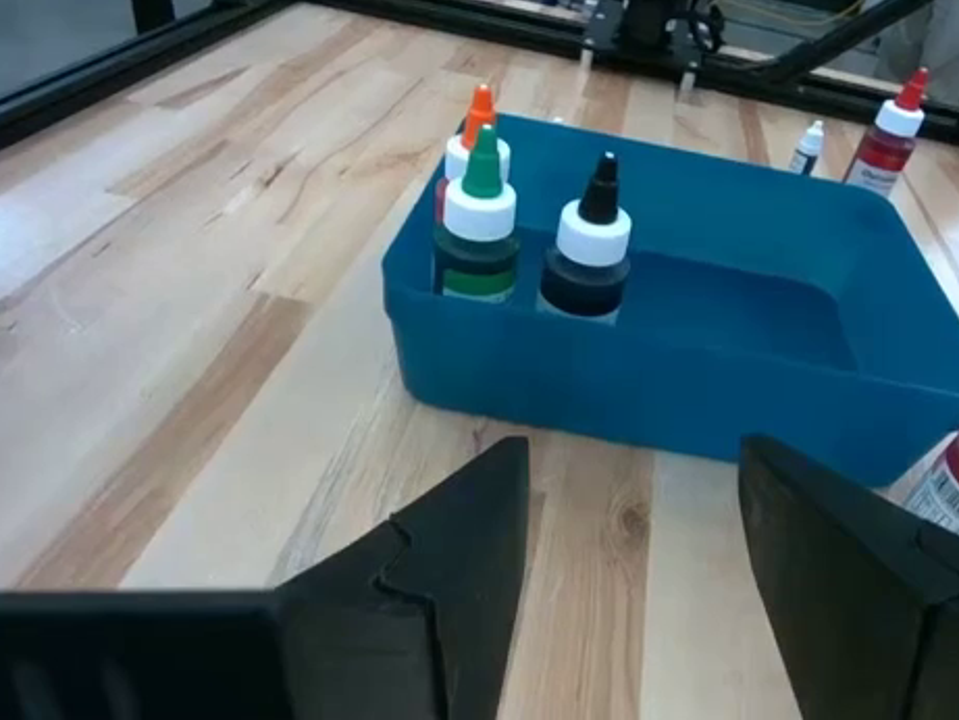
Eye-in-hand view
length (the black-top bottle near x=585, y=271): 61 mm.
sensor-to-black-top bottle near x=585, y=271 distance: 255 mm.
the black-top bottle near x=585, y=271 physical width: 26 mm.
